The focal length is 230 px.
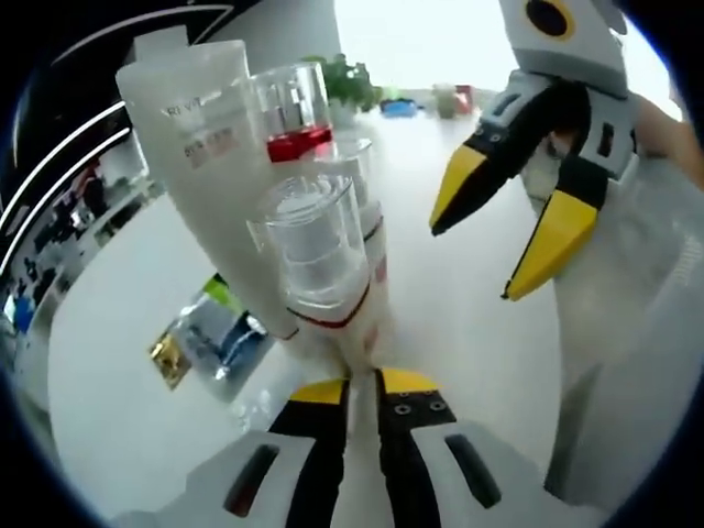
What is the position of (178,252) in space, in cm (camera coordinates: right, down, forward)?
(-28.8, -1.7, 29.7)

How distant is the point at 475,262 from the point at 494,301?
0.153ft

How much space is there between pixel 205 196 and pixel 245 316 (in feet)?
0.461

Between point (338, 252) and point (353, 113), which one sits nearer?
point (338, 252)

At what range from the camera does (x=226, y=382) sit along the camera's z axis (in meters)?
0.140

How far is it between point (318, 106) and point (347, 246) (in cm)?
9.1

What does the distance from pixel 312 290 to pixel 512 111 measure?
0.441ft

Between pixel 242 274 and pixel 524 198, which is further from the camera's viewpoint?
pixel 524 198

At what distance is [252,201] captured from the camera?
0.088 m

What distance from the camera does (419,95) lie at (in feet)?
5.613

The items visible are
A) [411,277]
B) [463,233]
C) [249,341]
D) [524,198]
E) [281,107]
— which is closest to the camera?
[281,107]

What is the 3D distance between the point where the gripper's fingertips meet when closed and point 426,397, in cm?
5.9

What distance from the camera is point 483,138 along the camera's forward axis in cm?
9.7

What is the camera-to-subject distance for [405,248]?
0.742ft

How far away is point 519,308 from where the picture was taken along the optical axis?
0.501ft

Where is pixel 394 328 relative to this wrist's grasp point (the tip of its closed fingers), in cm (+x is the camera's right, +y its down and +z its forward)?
(2.9, -0.3, 3.9)

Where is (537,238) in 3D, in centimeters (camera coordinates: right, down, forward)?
(6.6, -0.9, 6.6)

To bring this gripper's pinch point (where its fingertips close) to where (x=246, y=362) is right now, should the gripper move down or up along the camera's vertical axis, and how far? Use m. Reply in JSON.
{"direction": "down", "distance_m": 0.025}

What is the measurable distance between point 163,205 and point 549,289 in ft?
3.079

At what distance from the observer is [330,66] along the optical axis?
0.672 metres

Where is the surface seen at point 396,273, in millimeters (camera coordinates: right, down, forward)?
(34, 9, 203)

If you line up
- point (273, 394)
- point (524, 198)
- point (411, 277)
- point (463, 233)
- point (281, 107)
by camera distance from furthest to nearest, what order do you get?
1. point (524, 198)
2. point (463, 233)
3. point (411, 277)
4. point (273, 394)
5. point (281, 107)

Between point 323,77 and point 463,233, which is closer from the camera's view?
point 463,233

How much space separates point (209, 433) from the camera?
108 millimetres

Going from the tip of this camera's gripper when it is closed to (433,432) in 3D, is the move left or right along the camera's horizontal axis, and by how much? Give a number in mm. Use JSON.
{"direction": "right", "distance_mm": 24}

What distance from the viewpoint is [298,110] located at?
96mm

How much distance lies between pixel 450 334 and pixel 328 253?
0.128 m
